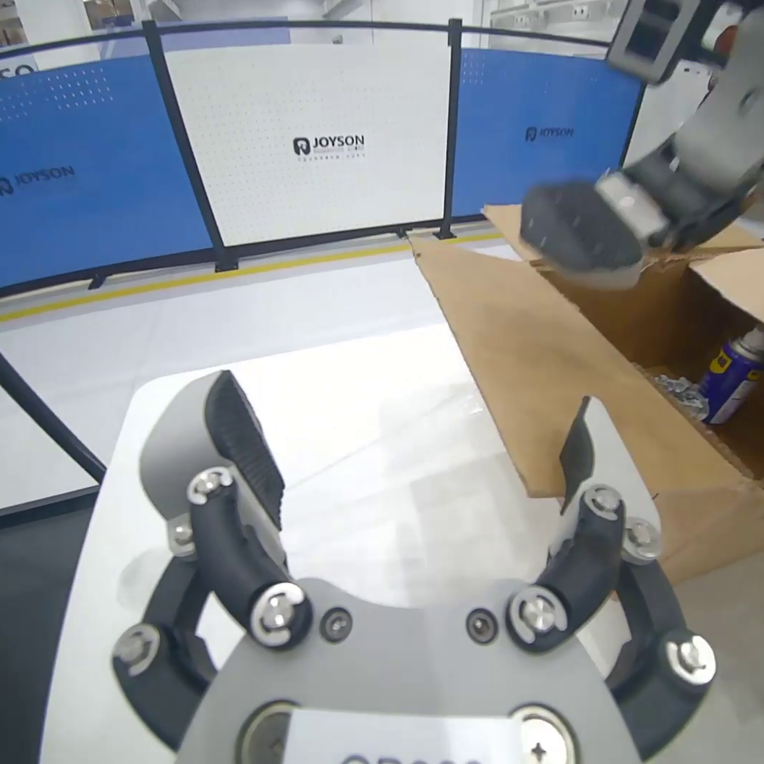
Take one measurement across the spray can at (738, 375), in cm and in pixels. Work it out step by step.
Actual size ≈ 4.5 cm
Opposite edges: (714, 358), (753, 386)
Apparent size = sqrt((753 - 714)^2 + (386 - 358)^2) = 48 px
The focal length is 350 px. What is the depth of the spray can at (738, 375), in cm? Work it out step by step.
Depth = focal length * actual size / apparent size = 350 * 4.5 / 48 = 32.8 cm
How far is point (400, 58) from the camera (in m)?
1.765
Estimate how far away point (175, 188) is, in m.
1.774
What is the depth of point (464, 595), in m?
0.258
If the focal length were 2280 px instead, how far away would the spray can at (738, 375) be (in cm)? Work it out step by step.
Depth = focal length * actual size / apparent size = 2280 * 4.5 / 48 = 213.8 cm
